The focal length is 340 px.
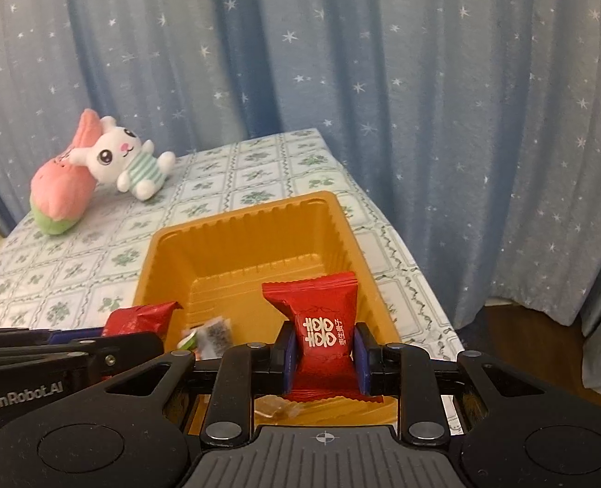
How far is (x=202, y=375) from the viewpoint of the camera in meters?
0.085

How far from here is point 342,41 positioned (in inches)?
26.70

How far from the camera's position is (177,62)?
0.727m

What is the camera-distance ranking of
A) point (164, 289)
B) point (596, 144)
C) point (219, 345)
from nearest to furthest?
1. point (219, 345)
2. point (164, 289)
3. point (596, 144)

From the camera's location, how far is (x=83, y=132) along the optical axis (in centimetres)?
54.2

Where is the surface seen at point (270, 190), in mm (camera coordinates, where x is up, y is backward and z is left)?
(83, -543, 48)

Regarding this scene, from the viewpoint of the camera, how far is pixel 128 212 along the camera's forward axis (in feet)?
1.915

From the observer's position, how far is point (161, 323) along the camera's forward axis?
0.177 m

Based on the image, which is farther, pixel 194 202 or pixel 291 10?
pixel 291 10

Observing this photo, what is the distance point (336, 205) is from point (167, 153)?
0.407 metres

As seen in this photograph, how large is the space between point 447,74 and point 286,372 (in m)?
0.768

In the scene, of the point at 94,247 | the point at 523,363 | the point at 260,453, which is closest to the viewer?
the point at 260,453

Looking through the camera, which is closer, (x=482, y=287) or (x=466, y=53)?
(x=466, y=53)

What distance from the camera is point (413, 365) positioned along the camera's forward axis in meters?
0.083

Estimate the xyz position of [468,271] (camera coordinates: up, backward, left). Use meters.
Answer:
(-0.081, -0.932, -0.492)

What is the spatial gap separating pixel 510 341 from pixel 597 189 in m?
0.623

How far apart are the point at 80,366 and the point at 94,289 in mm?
387

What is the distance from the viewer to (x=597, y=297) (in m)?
0.851

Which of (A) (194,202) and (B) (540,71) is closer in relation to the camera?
(A) (194,202)

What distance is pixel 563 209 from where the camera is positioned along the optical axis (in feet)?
2.719

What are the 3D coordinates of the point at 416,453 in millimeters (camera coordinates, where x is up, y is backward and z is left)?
(-35, -48, -19)

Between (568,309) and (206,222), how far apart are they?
1.243 meters

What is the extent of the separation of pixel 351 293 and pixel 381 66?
72.9 cm
